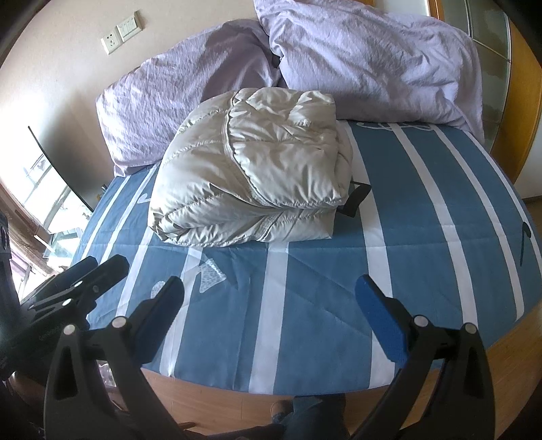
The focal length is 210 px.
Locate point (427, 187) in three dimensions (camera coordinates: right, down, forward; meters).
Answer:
(0.279, -0.059, 0.285)

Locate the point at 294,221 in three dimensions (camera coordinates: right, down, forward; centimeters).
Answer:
(3.1, 0.2, 25.5)

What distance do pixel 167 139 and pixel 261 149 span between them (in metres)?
0.416

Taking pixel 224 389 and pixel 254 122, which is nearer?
pixel 224 389

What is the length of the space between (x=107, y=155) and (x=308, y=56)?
0.955m

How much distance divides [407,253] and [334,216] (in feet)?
0.379

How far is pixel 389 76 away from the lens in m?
0.336

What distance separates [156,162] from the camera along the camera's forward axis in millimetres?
552

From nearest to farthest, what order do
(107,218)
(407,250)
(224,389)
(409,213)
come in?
(224,389) → (407,250) → (409,213) → (107,218)

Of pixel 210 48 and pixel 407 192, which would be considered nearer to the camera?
pixel 407 192

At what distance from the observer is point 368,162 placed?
13.80 inches

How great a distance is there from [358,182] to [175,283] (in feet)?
1.049

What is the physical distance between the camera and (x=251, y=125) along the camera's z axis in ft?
0.853

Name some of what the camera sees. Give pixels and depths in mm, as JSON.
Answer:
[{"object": "blue striped bed sheet", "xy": [423, 220], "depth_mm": 252}, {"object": "cream puffer jacket", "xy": [251, 179], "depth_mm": 222}, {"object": "black strap", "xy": [357, 196], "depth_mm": 310}]

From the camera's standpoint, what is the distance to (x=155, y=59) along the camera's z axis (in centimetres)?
37.1

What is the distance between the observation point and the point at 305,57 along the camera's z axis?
0.354 metres

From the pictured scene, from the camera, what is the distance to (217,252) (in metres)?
0.307

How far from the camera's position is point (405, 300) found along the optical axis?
198mm
